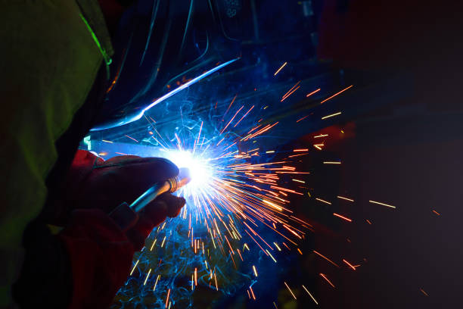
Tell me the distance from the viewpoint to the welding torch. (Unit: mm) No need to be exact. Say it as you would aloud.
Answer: four hundred fifty-five millimetres
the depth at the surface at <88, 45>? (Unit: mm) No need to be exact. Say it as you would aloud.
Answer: three hundred nine millimetres
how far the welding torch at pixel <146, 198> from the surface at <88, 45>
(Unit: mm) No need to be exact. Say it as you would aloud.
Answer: two hundred forty-three millimetres
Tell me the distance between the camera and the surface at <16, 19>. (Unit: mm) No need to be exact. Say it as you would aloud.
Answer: two hundred sixty-seven millimetres
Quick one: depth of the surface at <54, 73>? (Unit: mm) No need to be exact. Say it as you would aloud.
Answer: two hundred eighty-three millimetres
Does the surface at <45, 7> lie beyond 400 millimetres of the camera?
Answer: no
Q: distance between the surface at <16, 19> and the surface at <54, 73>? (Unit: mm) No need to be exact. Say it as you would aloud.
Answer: fifty-six millimetres
